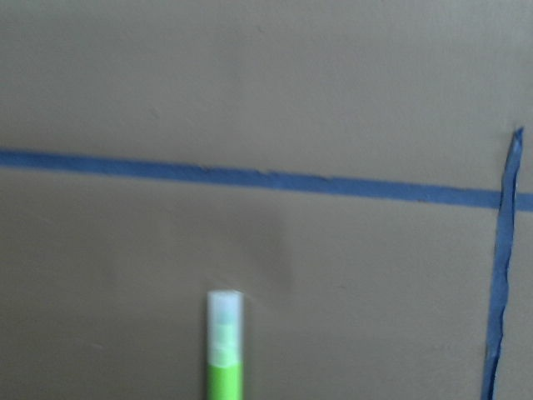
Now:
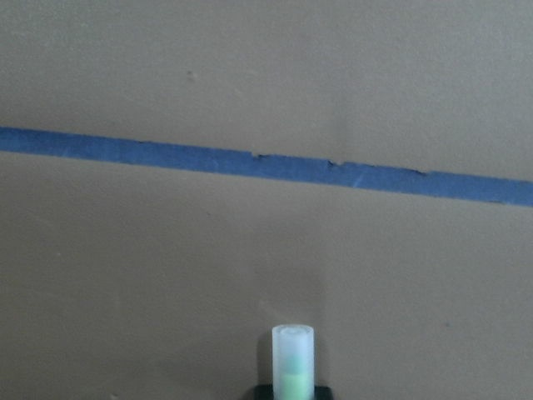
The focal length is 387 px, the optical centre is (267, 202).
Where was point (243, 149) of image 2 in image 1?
[194, 163]
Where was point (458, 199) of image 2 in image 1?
[351, 197]
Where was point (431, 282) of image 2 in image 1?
[333, 257]
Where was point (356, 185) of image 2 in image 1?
[276, 188]
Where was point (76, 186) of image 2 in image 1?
[69, 193]
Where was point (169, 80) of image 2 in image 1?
[137, 112]
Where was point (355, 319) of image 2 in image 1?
[278, 285]
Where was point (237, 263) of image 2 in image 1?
[191, 247]
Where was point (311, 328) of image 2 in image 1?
[246, 293]
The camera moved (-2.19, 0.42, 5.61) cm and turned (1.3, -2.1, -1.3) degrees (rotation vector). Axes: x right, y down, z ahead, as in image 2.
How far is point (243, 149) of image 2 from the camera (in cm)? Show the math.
Match in image 1: (194, 163)
Lens distortion: small
Without the rotation = (194, 163) rotated by (-1.3, 2.1, 1.3) degrees = (210, 171)
Parallax in x = 210 - 243 = -33 px
Pixels from centre = 210 - 267 = -57 px
Depth = (focal length × move right - pixels from centre × move ahead) / parallax = (387 × (-2.19) - (-57) × 5.61) / (-33) = (-847.53 - (-319.77)) / (-33) = -527.76 / (-33) = 16.0 cm
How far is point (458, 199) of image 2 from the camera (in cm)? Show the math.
Match in image 1: (351, 197)
Lens distortion: small
Without the rotation = (351, 197) rotated by (-1.3, 2.1, 1.3) degrees = (366, 208)
Parallax in x = 366 - 458 = -92 px
Pixels from centre = 366 - 267 = 99 px
Depth = (focal length × move right - pixels from centre × move ahead) / parallax = (387 × (-2.19) - 99 × 5.61) / (-92) = (-847.53 - 555.39) / (-92) = -1402.92 / (-92) = 15.2 cm
